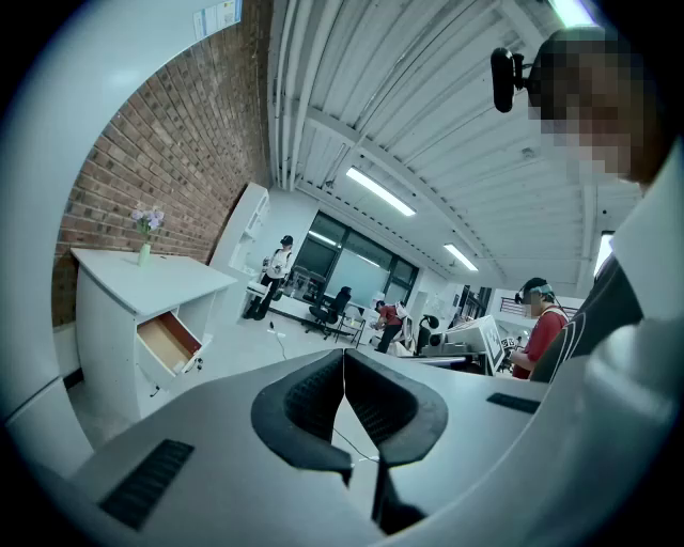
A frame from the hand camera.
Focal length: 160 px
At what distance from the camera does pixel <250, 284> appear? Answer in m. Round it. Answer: 2.19
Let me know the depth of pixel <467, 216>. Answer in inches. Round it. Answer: 95
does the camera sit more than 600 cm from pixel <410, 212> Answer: No.
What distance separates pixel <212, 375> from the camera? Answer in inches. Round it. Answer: 40
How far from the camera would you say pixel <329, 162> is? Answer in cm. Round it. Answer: 266
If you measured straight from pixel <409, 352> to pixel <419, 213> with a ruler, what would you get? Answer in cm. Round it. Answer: 313
